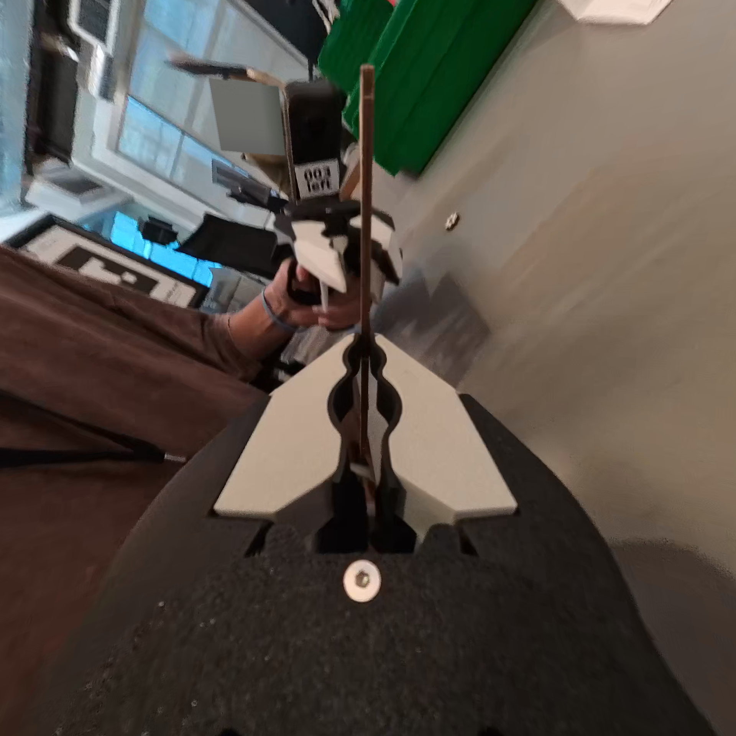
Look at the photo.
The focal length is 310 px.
(1) Determine whether the surface at (x=41, y=523) is positioned farther from the camera than the surface at (x=188, y=268).
Solution: no
(2) Estimate the distance from the camera to the surface at (x=88, y=58).
Solution: 304.9 cm
(3) Please determine whether the surface at (x=197, y=69) is closer to the camera than the surface at (x=522, y=446).
Solution: no
(4) What's the straight distance from the surface at (x=41, y=523) over to the surface at (x=728, y=693)?
Solution: 34.6 cm
(5) Measure the straight-line distance from the surface at (x=188, y=268) to the surface at (x=197, y=69).
Solution: 391.9 cm
